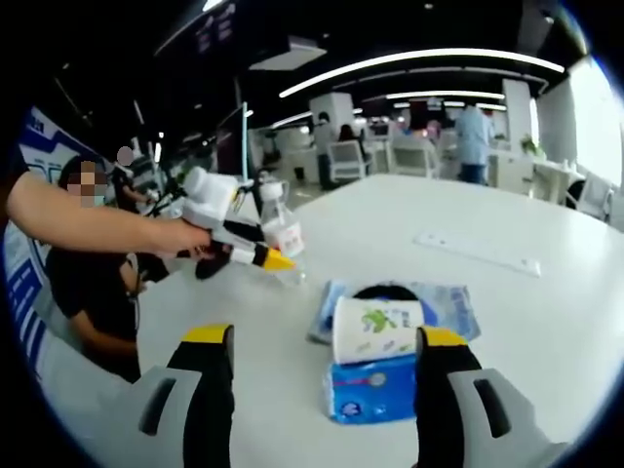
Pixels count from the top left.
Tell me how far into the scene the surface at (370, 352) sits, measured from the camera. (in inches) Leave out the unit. 6.3
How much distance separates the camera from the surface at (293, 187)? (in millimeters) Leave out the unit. 4242
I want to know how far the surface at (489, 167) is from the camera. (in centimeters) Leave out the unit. 195.5
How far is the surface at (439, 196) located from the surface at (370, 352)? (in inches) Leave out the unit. 25.4
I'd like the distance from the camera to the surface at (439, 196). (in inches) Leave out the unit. 24.9
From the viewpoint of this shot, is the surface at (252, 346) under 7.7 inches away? no
